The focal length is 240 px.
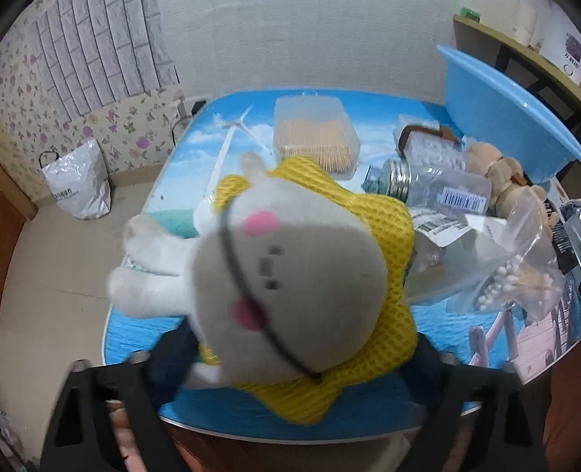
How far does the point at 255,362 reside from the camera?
6.7 cm

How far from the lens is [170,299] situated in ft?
0.25

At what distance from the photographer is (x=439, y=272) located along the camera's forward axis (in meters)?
0.10

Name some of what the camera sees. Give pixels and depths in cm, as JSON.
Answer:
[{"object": "ribbed metal lid", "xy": [398, 175], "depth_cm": 13.6}]

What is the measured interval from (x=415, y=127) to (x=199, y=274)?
198mm

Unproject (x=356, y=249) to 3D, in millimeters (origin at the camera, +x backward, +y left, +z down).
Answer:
(-69, -20, 4)

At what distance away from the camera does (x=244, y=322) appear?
2.58 inches

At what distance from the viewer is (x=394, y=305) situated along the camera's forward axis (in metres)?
0.07

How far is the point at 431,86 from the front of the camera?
0.61 m

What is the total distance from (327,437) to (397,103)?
0.35 m

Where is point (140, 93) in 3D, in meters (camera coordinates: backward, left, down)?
(-0.609, 0.538, -0.515)

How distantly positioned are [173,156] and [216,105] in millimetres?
109

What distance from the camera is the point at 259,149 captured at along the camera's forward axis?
0.660 ft

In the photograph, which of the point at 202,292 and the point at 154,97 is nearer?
the point at 202,292

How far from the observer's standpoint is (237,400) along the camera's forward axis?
0.322 ft

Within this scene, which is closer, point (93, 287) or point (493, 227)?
point (493, 227)

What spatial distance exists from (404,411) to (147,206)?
23.0 cm

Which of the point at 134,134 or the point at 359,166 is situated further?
the point at 134,134
